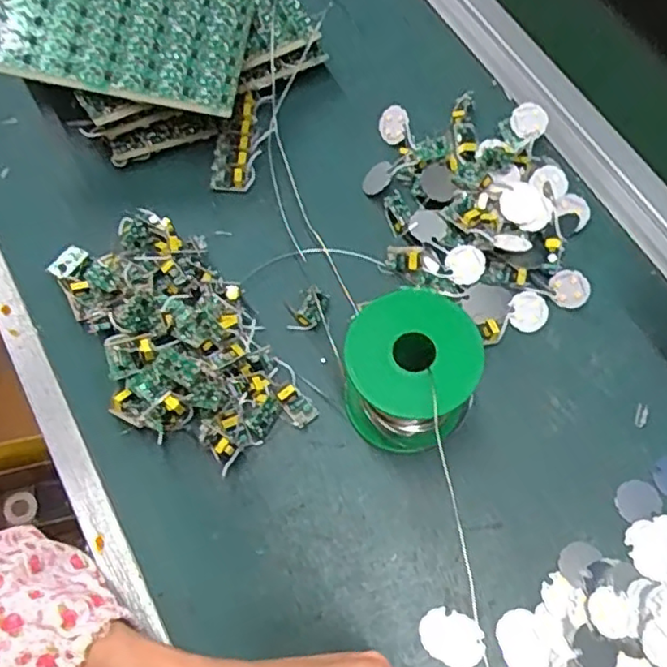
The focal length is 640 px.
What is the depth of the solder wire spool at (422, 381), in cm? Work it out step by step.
Endpoints: (414, 288), (414, 453)
Real span ≈ 9.1 cm
Span in the image = 453 − 288 = 165 px
Distance from the camera = focal length × real span / span in the image = 640 × 9.1 / 165 = 35.3 cm
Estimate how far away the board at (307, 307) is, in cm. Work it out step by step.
Endpoints: (312, 286), (312, 331)
Real span ≈ 2.8 cm
Span in the image = 331 − 286 = 45 px
Distance from the camera = focal length × real span / span in the image = 640 × 2.8 / 45 = 39.8 cm
